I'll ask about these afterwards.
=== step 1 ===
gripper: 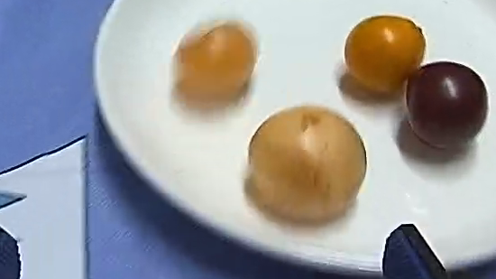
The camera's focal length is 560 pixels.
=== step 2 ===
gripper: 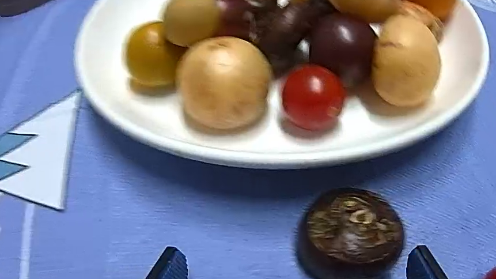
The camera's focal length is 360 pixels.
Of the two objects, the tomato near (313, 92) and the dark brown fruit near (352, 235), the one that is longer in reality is the dark brown fruit.
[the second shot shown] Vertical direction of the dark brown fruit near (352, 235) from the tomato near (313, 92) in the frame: down
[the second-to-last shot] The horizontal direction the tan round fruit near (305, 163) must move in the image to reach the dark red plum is right.
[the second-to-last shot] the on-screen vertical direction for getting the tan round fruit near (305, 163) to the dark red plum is up
